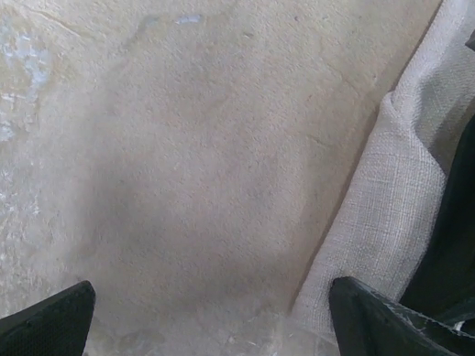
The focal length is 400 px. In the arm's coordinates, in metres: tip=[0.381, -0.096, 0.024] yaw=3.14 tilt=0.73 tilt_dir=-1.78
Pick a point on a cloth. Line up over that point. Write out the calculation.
Cloth: at (371, 250)
Where the gripper would land: (213, 278)
Offset right in the picture ≈ 0.057 m
Offset up in the picture ≈ 0.014 m
Picture right, in the arm's axes = (cos(yaw), sin(yaw)) = (cos(3.14), sin(3.14)) = (-1.000, 0.002)
Picture up, in the arm's axes = (-sin(yaw), cos(yaw)) = (-0.002, -1.000)
Move = offset right * picture right + offset up * picture up = 0.057 * (-1.000, 0.002) + 0.014 * (-0.002, -1.000) = (-0.057, -0.014) m
Target = tip + move = (0.381, -0.096) + (-0.057, -0.014) = (0.324, -0.110) m
Length of the move = sqrt((-0.057)^2 + (-0.014)^2) = 0.059 m
Lined up to begin with (within 0.02 m)? 0.059 >= 0.02, so no
